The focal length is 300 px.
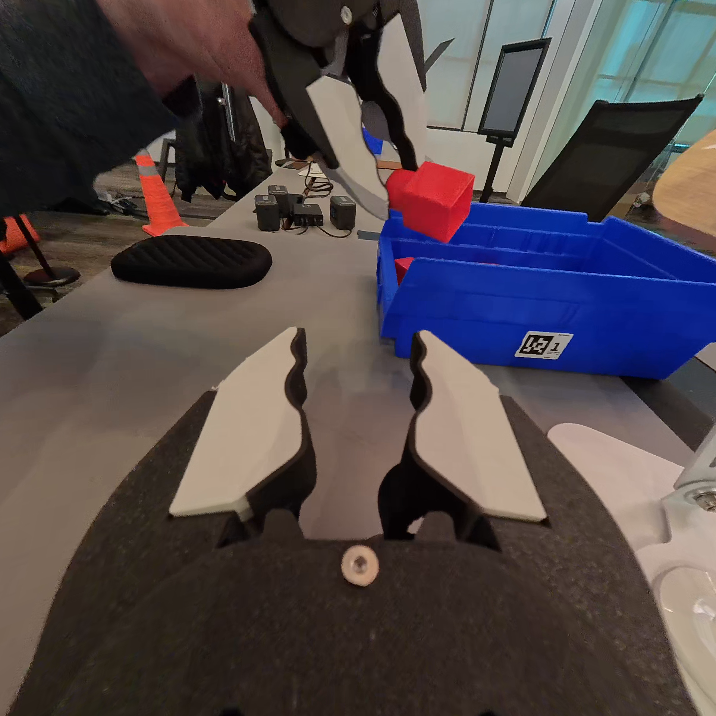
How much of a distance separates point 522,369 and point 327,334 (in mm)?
196

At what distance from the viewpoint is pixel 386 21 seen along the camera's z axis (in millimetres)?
167

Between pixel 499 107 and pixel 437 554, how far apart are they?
1.88 meters

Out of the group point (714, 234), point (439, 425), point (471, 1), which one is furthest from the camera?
point (471, 1)

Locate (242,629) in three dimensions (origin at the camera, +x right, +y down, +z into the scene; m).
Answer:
(-0.016, 0.038, 0.042)

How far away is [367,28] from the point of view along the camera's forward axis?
6.44 inches

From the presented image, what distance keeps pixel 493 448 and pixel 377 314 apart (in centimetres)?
28.8

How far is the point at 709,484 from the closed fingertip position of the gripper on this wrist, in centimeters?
22.1

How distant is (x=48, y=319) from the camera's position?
0.29m

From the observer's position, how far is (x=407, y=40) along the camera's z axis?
6.91 inches

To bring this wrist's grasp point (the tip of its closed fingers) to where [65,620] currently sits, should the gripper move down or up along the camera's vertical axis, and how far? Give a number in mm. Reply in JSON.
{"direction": "down", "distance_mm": 51}

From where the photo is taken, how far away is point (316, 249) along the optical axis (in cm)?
49.4

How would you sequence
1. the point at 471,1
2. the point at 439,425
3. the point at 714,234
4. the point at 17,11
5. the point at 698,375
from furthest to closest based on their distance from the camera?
the point at 471,1 > the point at 698,375 > the point at 17,11 > the point at 714,234 > the point at 439,425

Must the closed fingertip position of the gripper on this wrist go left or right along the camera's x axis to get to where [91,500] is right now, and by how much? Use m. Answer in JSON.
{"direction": "left", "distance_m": 0.152}

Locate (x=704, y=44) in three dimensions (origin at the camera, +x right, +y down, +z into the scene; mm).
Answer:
(4204, -3793, 3639)

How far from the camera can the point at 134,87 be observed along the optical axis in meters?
0.20

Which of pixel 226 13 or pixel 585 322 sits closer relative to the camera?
pixel 226 13

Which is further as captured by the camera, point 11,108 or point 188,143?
point 188,143

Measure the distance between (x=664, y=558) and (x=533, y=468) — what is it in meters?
0.18

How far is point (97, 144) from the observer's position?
0.720ft

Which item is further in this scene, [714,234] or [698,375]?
[698,375]

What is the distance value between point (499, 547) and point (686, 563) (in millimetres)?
199

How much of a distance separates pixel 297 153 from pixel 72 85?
0.471 ft

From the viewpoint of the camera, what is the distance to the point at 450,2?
11.345 feet

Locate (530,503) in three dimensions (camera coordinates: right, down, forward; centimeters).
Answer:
(3.6, 3.0, 6.3)

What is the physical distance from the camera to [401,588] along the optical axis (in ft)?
0.15

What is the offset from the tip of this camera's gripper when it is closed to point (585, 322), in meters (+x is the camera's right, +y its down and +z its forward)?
(0.188, -0.019, 0.107)
